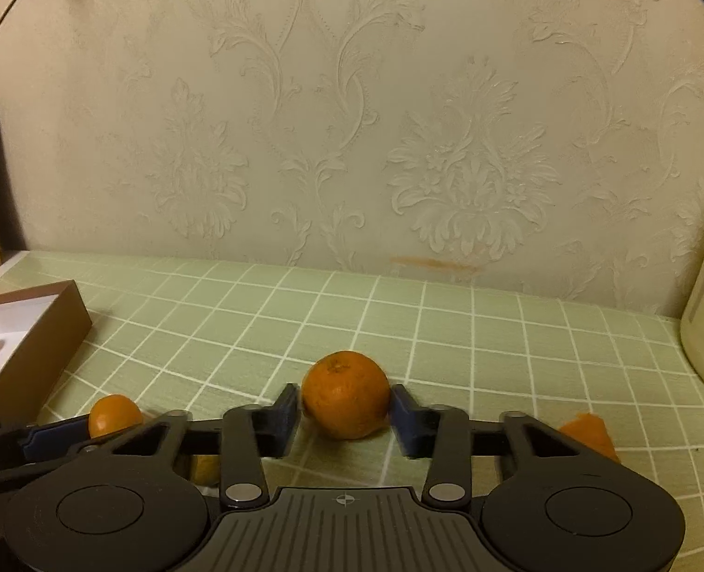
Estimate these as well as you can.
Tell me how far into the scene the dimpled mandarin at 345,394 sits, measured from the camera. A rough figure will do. 13 centimeters
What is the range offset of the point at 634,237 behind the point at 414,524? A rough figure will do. 18 centimeters
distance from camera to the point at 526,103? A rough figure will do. 21 centimeters
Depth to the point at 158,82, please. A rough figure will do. 27 centimeters
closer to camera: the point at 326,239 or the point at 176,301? the point at 176,301
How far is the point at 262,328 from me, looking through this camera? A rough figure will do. 23 centimeters
